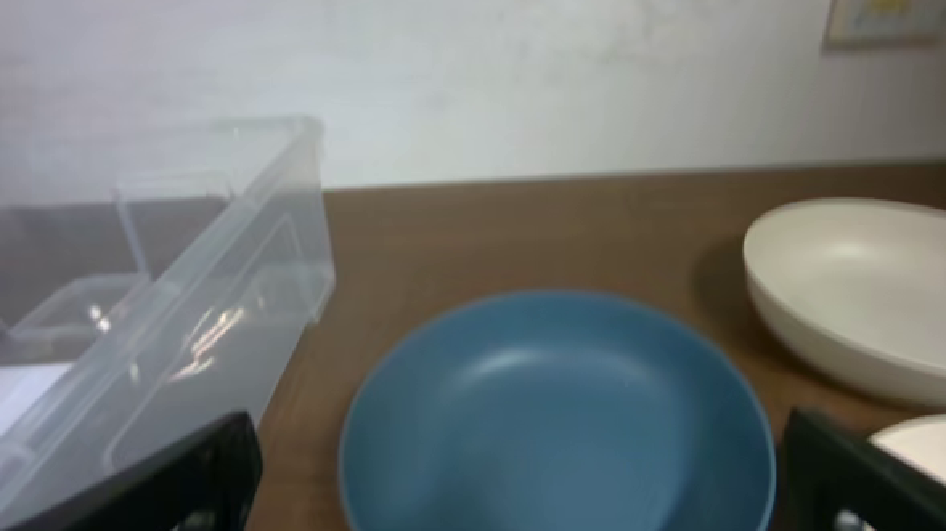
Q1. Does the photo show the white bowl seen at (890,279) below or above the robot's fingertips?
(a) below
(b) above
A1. (b)

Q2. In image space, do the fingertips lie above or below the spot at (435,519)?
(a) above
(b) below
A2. (a)

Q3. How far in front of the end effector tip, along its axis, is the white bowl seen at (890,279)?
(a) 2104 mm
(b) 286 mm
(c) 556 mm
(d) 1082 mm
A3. (b)

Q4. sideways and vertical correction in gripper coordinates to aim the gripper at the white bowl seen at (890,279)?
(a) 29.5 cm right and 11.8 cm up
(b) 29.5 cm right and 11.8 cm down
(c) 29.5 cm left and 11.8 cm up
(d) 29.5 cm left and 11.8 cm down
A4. (b)

